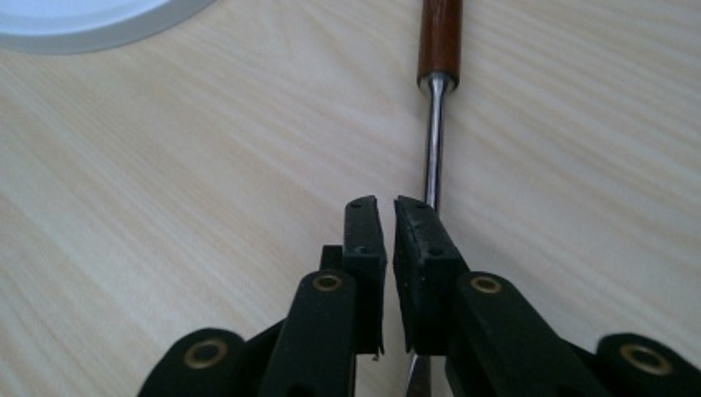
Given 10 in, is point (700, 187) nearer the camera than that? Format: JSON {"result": true}
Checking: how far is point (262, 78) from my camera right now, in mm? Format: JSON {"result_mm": 168}
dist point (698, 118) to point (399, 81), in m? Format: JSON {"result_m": 0.125}
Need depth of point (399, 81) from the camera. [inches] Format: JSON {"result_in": 6.4}
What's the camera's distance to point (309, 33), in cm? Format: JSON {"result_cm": 17.4}
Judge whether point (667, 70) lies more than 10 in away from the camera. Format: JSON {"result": false}
